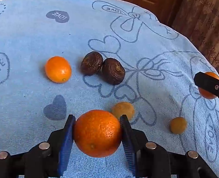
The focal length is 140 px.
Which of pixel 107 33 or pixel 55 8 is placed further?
pixel 55 8

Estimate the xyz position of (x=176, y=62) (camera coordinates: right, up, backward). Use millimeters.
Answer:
(165, 64, -320)

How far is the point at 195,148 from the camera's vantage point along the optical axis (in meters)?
0.181

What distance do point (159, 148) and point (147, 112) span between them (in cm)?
13.4

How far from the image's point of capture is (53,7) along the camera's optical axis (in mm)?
353

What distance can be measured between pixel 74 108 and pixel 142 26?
33.6 cm

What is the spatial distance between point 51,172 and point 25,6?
0.453 meters

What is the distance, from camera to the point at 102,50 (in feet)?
0.894

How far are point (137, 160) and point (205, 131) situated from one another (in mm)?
215

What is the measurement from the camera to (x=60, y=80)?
0.190 metres

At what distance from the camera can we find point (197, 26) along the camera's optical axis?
34.98 inches

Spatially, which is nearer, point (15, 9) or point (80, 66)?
point (80, 66)

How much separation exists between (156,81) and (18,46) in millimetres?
270

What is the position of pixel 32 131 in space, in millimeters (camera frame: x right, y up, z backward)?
(-89, -50, -145)

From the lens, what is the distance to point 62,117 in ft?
0.551

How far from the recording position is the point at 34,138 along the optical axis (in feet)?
0.461

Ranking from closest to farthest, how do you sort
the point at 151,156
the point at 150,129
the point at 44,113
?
the point at 151,156 < the point at 44,113 < the point at 150,129

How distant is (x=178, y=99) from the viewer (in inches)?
9.46

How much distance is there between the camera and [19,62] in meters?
0.202

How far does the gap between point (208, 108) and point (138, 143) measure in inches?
9.55

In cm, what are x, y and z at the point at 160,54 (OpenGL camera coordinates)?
(12.6, 8.2, -32.5)

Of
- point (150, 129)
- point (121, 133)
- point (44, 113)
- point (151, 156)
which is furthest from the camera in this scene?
point (150, 129)

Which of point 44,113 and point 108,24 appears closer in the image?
point 44,113
